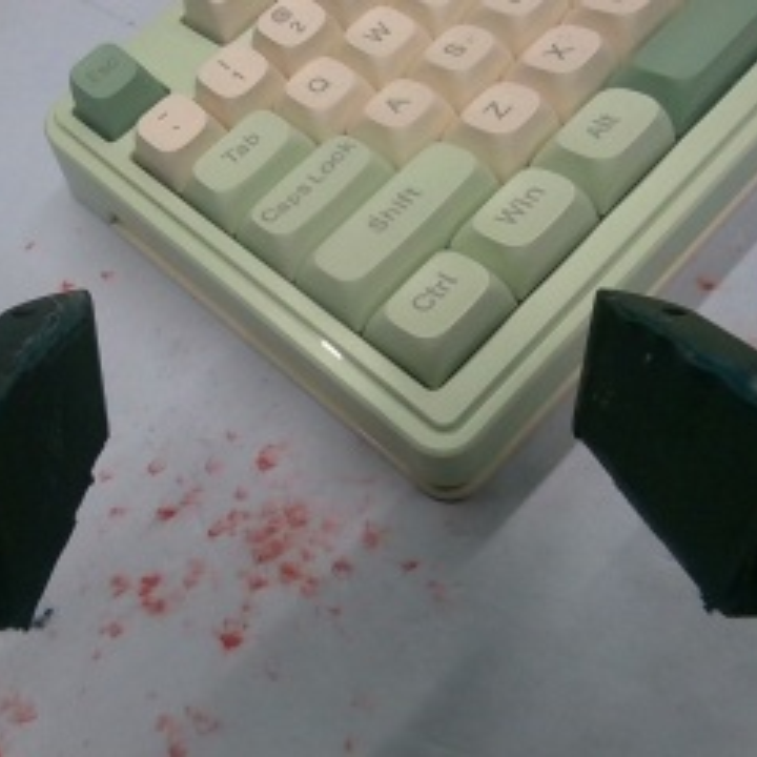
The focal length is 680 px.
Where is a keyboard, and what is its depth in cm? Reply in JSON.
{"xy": [395, 168], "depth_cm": 14.3}
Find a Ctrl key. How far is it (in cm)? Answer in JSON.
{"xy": [452, 304], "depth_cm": 11.8}
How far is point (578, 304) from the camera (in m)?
0.122
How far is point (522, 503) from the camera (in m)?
0.128
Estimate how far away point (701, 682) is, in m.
0.107
